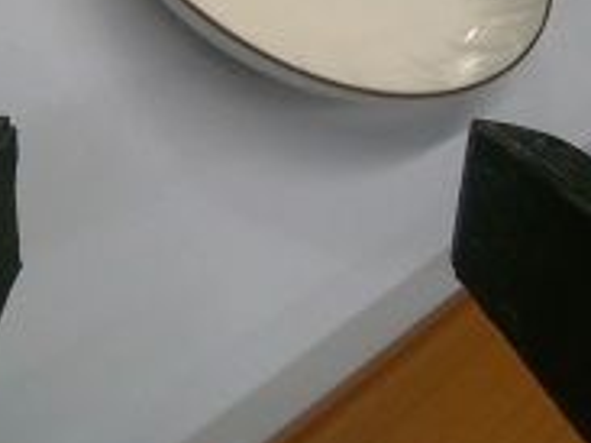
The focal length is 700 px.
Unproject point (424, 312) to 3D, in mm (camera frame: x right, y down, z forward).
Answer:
(39, 28, 233)

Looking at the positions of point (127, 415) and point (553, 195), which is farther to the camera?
point (127, 415)

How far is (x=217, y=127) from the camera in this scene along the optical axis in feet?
0.736

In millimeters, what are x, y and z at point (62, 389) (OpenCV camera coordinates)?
(-59, 43, 175)

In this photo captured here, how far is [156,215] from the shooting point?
20.4cm

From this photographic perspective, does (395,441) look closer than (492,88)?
Yes

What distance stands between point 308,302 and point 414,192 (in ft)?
0.199

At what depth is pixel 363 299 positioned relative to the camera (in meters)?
0.225

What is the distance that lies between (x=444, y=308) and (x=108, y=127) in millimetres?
116

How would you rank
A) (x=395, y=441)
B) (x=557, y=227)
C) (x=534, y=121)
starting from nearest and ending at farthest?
(x=557, y=227) → (x=395, y=441) → (x=534, y=121)

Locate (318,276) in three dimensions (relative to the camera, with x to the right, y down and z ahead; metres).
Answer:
(0.006, 0.016, 0.221)

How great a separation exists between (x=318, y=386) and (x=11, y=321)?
0.088 meters

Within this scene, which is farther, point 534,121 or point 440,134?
point 534,121

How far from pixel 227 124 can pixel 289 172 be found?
25 mm

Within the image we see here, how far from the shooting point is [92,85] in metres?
0.211

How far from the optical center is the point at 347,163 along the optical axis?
0.242 metres

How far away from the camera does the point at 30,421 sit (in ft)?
0.554

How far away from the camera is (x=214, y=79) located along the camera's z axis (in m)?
0.231

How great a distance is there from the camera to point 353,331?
22.0cm

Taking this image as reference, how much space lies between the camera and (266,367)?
203mm

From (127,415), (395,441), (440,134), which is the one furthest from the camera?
(440,134)

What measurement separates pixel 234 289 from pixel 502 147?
0.395 feet
